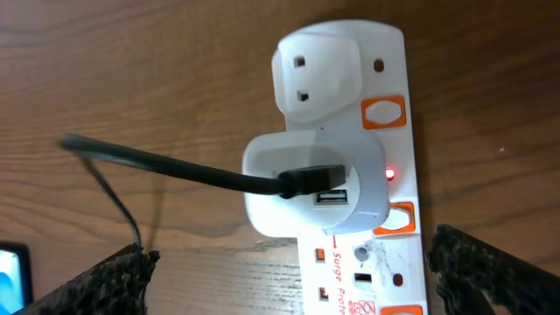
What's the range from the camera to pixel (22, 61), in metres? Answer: It's 0.300 metres away.
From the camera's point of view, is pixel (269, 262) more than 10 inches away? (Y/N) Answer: N
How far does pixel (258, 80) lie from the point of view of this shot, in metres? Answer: 0.194 metres.
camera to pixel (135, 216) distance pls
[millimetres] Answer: The camera is 248 millimetres from pixel (135, 216).
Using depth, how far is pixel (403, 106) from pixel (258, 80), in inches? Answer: The distance is about 3.8 inches.
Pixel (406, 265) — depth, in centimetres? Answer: It's about 14.2 centimetres away.
